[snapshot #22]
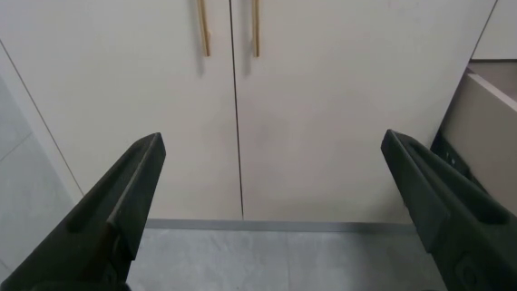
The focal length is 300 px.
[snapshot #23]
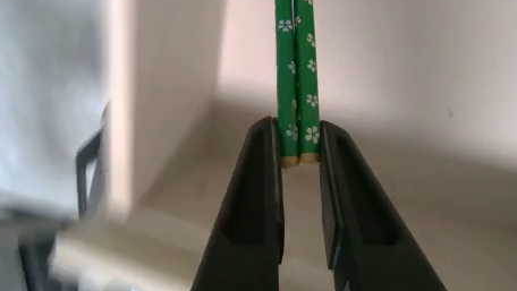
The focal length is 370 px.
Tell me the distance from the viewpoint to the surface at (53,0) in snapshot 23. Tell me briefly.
Depth: 83.7 cm.
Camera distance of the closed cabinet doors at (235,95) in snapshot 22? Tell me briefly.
Approximately 55.7 cm.
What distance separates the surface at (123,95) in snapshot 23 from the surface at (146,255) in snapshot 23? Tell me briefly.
10.9 cm
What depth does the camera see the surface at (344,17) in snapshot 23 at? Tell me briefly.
Close to 30.9 cm.
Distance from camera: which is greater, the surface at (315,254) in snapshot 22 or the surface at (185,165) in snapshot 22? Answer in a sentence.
That would be the surface at (315,254) in snapshot 22.
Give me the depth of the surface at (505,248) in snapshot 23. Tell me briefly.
29.3 cm from the camera.
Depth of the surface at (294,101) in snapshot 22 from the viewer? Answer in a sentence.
I'd estimate 56.2 cm.
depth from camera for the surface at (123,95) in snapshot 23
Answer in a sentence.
It's about 25.0 cm away.
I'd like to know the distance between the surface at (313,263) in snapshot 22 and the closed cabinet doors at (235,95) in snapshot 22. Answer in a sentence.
They're about 51.1 cm apart.
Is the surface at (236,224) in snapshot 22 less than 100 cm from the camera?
yes
